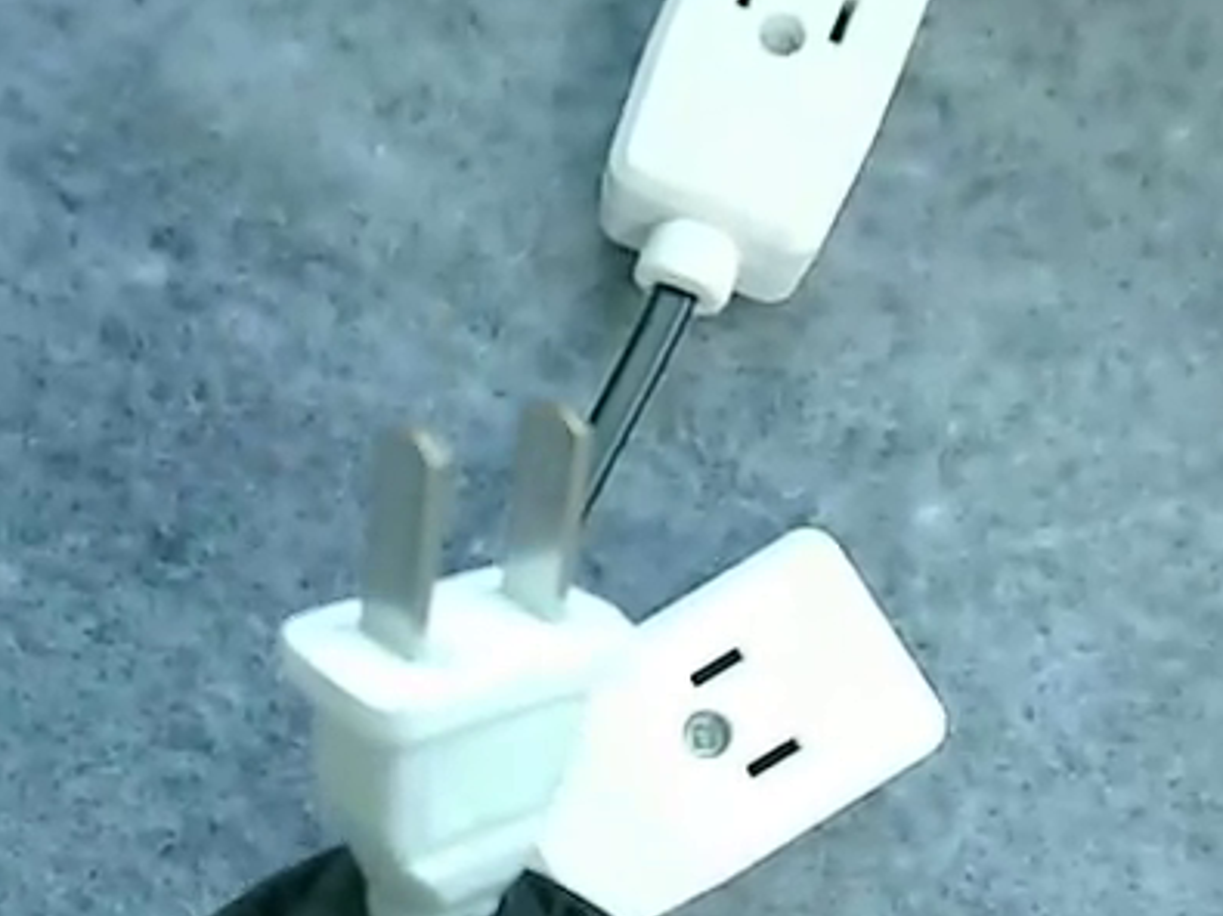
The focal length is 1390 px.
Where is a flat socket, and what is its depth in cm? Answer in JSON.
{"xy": [747, 728], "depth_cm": 15.3}
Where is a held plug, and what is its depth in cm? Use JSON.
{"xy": [431, 722], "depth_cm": 10.1}
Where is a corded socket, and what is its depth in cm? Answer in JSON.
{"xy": [778, 47], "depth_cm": 16.6}
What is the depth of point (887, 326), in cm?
18.0
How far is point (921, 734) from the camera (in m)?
0.154
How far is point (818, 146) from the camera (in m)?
0.163
